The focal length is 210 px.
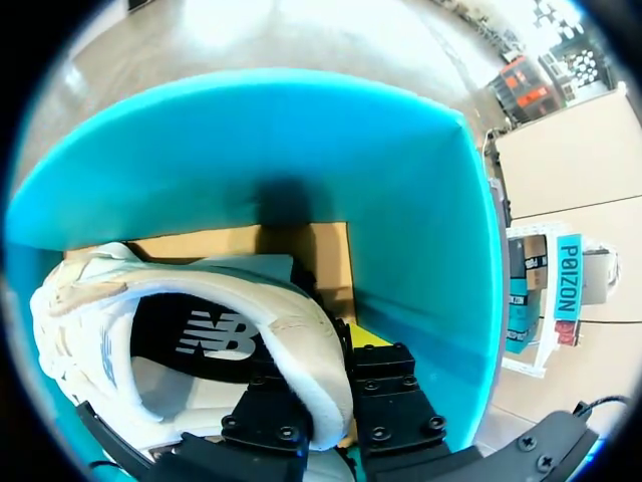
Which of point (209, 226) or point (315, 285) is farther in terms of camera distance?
point (315, 285)

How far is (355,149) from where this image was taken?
0.252 feet

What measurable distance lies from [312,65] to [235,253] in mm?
1564

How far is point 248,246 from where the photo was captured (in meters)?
0.161

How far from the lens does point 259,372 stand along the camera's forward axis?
70mm

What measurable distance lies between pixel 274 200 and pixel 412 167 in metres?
0.077

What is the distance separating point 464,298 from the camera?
72 millimetres

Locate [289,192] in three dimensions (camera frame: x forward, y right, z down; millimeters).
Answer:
(109, -25, -29)

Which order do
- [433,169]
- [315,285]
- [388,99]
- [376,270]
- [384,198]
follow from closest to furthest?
[388,99] < [433,169] < [384,198] < [376,270] < [315,285]

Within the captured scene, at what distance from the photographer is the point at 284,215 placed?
0.480 ft

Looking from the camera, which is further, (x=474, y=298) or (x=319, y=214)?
(x=319, y=214)

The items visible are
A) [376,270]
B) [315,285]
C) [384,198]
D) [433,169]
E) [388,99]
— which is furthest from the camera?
[315,285]

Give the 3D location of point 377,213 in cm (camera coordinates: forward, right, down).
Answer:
(13.2, 2.7, -2.1)

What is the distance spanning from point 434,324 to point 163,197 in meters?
0.151

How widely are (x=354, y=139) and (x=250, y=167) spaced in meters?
0.043

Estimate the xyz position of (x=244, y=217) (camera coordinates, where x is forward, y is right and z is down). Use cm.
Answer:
(13.7, -6.3, -2.1)

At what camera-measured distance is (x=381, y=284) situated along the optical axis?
0.140 meters

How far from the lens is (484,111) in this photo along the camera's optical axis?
1728 millimetres

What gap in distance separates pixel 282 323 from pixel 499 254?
0.268 ft

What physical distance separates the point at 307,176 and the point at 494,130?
111.42 inches

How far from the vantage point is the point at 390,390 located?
0.064 meters

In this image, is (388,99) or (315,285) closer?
(388,99)

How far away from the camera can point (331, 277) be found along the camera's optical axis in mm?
182
